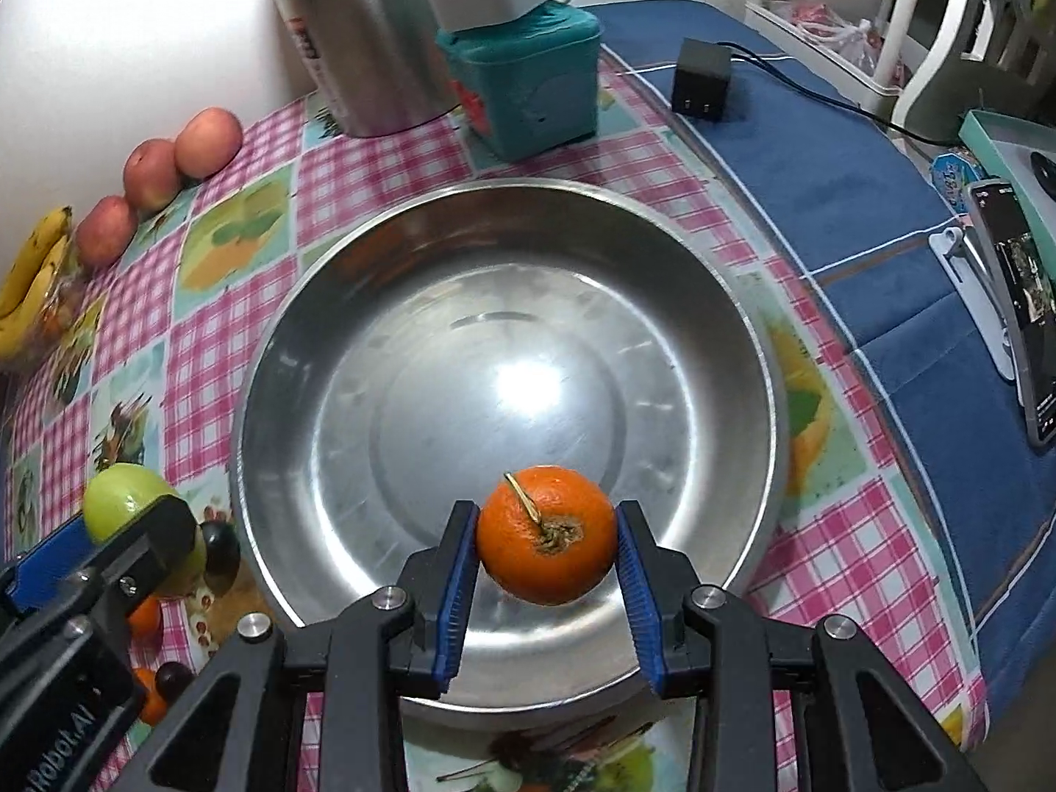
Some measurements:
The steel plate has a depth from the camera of 21 cm.
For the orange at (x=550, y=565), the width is 3 cm.
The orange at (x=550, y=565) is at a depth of 9 cm.
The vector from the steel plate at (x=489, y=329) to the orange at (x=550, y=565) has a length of 14 cm.
